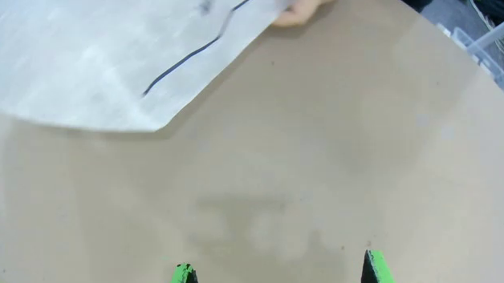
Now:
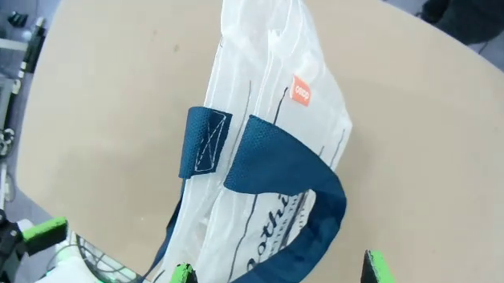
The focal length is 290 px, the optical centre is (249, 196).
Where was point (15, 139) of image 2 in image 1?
out of view
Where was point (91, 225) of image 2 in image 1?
out of view
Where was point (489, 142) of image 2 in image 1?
[434, 99]
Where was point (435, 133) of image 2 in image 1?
[356, 66]
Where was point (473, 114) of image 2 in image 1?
[411, 61]
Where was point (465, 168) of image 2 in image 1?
[402, 122]
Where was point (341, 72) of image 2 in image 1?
out of view
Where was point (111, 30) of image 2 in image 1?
out of view
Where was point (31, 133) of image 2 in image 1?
out of view
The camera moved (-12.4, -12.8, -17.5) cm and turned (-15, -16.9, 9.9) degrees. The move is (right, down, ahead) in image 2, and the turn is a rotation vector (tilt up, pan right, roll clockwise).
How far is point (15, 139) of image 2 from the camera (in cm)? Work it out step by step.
Match in image 1: out of view, so can't triangulate
Estimated depth: about 153.7 cm
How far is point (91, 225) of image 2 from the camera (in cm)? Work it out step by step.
Match in image 1: out of view, so can't triangulate
Estimated depth: about 52.3 cm
